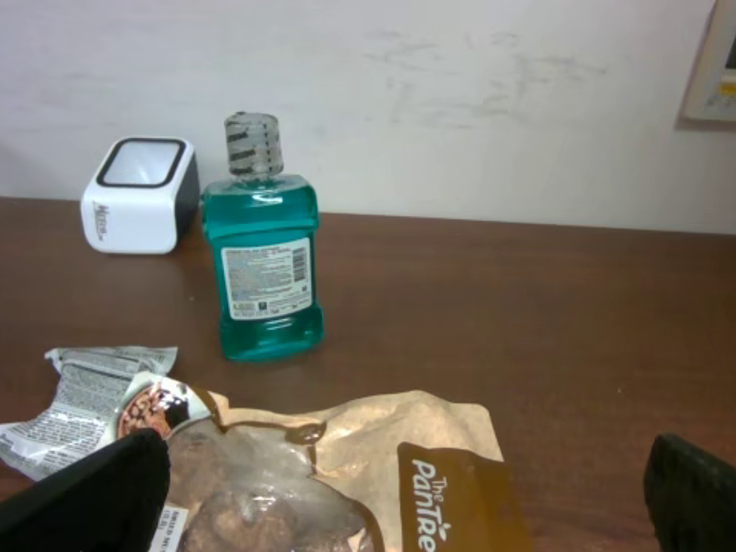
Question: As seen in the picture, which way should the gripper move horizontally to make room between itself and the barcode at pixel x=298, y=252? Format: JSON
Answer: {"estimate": "right"}

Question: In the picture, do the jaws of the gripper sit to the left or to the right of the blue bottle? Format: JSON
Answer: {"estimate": "right"}

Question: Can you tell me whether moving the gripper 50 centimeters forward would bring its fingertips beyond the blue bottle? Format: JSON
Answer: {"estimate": true}

